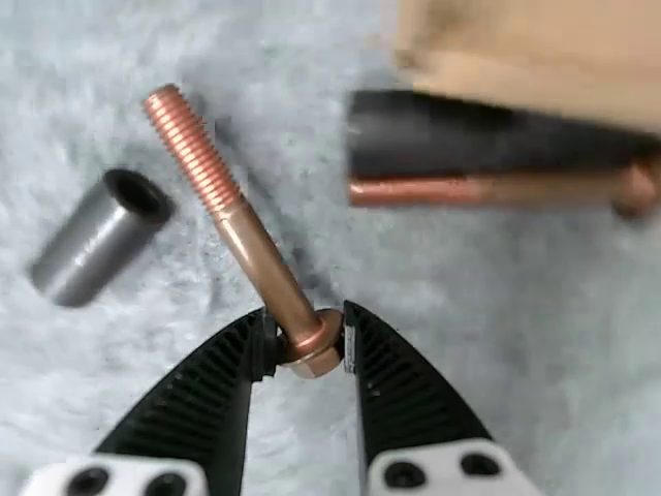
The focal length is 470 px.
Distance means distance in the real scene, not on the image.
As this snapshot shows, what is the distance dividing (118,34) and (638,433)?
207 millimetres

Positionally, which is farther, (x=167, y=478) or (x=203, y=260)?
(x=203, y=260)

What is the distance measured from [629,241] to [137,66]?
137 millimetres

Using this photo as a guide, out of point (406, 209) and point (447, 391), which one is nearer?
point (447, 391)

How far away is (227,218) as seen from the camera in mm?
109

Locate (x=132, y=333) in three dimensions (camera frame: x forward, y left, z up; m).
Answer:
(0.145, 0.056, -0.028)

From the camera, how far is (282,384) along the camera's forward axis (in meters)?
0.16

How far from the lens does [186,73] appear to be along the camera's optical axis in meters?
0.11

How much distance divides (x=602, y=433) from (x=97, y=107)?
192 mm

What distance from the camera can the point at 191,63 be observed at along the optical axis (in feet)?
0.36

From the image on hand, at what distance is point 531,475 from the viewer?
176 mm

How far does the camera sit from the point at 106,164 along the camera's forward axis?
120 millimetres

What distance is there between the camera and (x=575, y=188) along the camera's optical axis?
11.6 centimetres

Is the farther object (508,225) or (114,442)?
(508,225)

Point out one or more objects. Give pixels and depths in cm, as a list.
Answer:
- bolt (232, 222): 11.0 cm
- sleeve (99, 239): 12.5 cm

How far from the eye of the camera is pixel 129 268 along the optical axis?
13.5 cm

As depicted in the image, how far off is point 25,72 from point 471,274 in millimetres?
126

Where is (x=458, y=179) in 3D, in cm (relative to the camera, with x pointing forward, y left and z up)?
(11.7, -3.5, 1.5)
